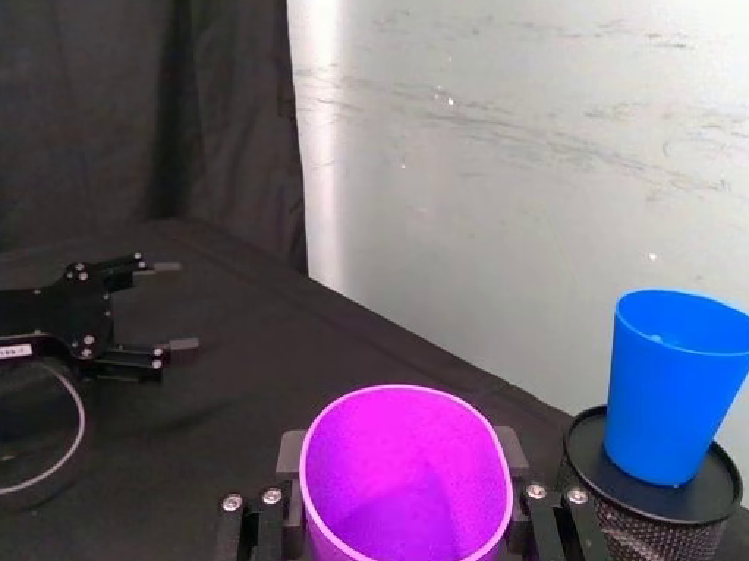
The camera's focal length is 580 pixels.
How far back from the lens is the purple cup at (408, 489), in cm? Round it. ~17 centimeters
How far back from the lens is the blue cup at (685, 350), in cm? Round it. ~24 centimeters
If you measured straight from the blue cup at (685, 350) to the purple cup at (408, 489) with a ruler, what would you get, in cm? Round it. ~15 centimeters
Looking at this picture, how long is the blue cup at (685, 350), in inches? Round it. ~4 inches
